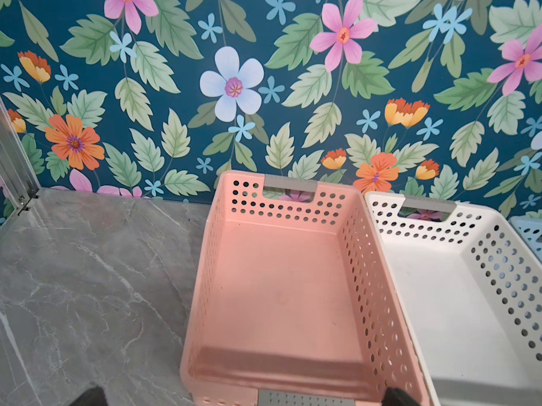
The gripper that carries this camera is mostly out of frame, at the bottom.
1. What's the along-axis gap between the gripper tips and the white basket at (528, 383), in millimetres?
Estimated 170 millimetres.
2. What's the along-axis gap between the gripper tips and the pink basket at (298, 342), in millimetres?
Estimated 191 millimetres.
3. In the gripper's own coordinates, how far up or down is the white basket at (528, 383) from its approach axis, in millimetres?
Move 209 millimetres down.
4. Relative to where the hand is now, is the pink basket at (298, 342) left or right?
Hmm, right.
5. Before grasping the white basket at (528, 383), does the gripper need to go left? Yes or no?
no
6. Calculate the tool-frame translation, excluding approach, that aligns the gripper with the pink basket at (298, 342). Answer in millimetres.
Shift 59 millimetres right and 169 millimetres down.
